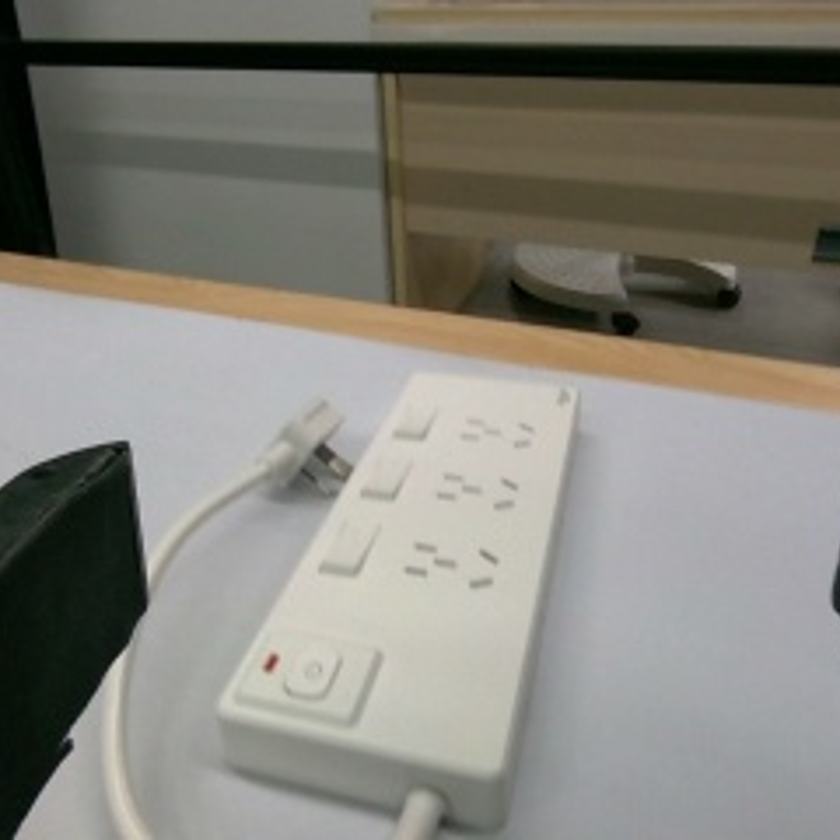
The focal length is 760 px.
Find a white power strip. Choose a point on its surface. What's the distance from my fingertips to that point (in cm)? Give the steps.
Where the fingertips would meet: at (482, 463), depth ~ 11.2 cm
White power strip: at (376, 694), depth ~ 22.2 cm
Ahead = object depth - fingertip depth = 22.2 - 11.2 = 11.0 cm
Right of the fingertips ~ -2.2 cm
Down from the fingertips ~ 7.4 cm
Straight-line distance = sqrt(ahead**2 + right**2 + down**2) = sqrt(11.0**2 + (-2.2)**2 + 7.4**2) = 13.4 cm
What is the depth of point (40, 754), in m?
0.073
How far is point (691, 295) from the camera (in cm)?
205.9
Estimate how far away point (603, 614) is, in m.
0.279
